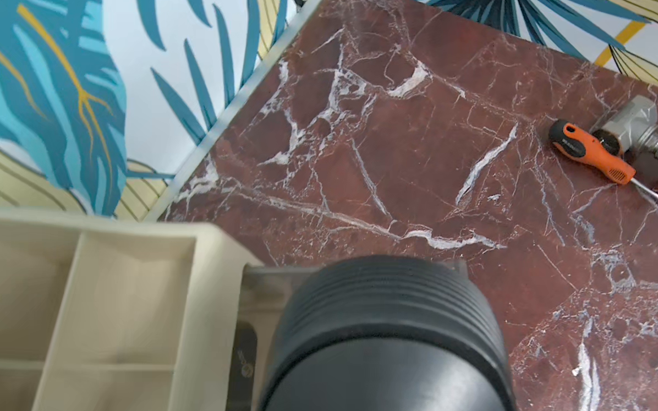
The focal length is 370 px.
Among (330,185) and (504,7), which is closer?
(330,185)

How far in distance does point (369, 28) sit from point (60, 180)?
1.406 feet

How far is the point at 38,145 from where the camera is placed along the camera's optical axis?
0.42m

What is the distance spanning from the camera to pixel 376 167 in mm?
471

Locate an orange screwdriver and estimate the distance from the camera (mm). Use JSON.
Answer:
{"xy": [596, 152], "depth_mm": 390}

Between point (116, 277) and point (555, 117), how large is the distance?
0.48 metres

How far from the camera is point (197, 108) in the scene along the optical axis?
0.55m

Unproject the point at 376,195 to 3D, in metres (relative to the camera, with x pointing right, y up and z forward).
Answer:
(0.061, 0.010, 0.455)

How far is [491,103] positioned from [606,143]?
14.3cm

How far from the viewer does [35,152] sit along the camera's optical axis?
0.42 meters

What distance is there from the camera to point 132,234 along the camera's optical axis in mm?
178

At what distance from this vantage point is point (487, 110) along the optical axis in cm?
47.1

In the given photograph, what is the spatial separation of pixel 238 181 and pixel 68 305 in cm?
34.6

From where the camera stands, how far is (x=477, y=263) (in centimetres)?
39.1

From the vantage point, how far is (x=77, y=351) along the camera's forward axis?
0.16 m

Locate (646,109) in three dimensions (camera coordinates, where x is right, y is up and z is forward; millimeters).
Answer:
(354, 101, 382)

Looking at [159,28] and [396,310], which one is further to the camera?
[159,28]

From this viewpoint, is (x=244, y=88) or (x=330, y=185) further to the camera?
(x=244, y=88)

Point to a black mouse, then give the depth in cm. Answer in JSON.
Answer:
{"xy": [383, 381], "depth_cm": 6.5}
